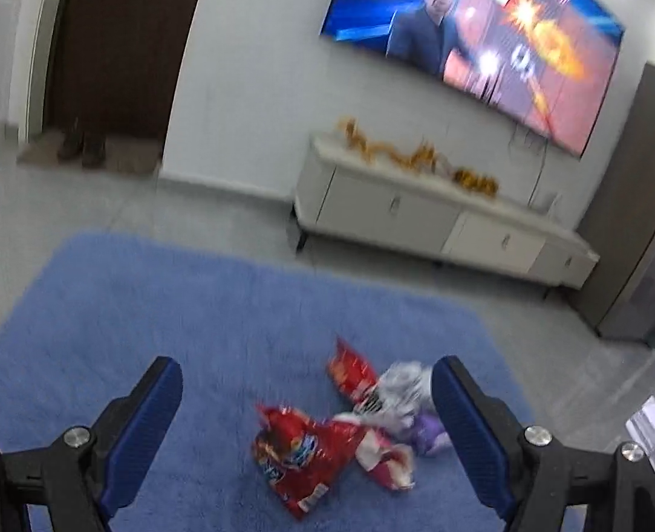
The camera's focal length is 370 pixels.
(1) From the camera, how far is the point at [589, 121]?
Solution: 154.4 cm
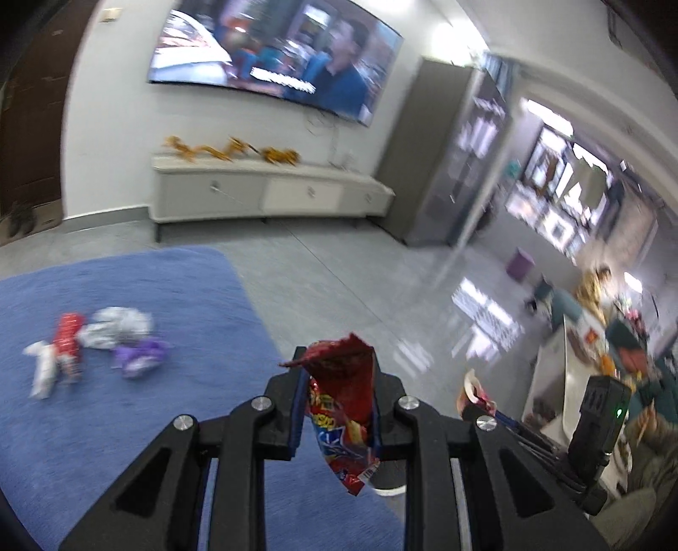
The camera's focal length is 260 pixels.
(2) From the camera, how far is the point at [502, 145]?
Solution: 204.7 cm
